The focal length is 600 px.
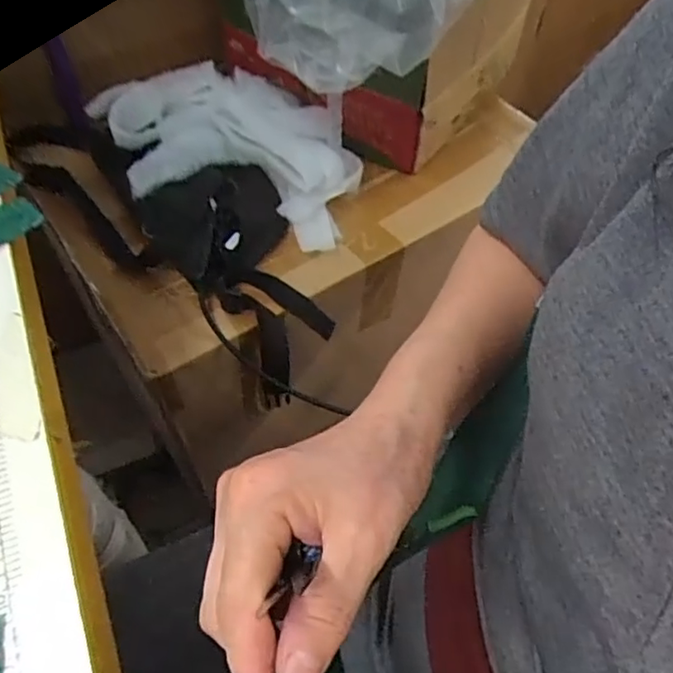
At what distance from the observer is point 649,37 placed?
225 millimetres

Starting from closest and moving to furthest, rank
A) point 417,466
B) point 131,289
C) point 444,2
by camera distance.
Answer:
point 417,466 < point 444,2 < point 131,289

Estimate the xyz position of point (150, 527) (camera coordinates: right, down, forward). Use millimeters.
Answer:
(-299, 307, 972)

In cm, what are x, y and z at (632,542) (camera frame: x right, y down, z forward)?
(9.2, 6.4, 18.8)

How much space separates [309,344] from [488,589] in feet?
1.368

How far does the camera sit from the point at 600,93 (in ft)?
0.833

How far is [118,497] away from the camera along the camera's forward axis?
3.113 ft

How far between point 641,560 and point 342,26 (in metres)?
0.498

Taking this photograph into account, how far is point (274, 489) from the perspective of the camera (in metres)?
0.202

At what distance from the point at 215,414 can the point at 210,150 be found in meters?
0.288

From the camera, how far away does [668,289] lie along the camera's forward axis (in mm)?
195

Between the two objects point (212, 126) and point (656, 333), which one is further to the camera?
point (212, 126)

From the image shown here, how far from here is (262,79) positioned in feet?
2.227

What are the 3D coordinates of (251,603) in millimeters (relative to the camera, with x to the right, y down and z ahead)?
(-27, 84, 191)

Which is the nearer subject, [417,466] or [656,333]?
[656,333]

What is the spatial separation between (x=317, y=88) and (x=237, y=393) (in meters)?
0.336

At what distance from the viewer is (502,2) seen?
67.9cm

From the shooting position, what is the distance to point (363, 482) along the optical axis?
0.695ft

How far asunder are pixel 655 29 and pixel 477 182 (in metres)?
0.553

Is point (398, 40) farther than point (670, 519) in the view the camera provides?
Yes

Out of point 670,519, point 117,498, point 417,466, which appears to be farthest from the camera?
point 117,498

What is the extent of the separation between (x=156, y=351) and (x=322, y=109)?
32.7 centimetres

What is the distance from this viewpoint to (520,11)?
74.8cm
